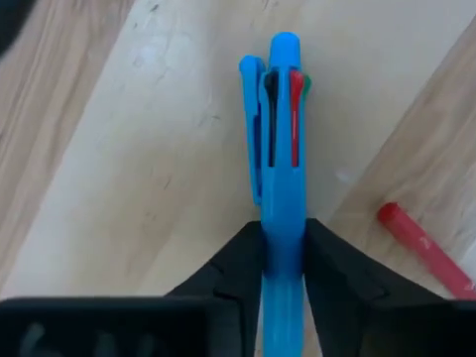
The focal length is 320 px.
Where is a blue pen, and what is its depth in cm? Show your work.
Position in the image: (276, 133)
Edge pixels: (253, 197), (305, 193)
Span in the image = √((305 − 253)² + (197 − 193)²) = 52 px
True span ≈ 1.5 cm
Distance from the camera = focal length × true span / span in the image = 320 × 1.5 / 52 = 9.2 cm
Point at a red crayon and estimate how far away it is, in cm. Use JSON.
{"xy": [408, 232], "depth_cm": 9.2}
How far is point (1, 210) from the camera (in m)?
0.106
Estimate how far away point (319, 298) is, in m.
0.083
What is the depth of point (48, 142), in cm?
9.7
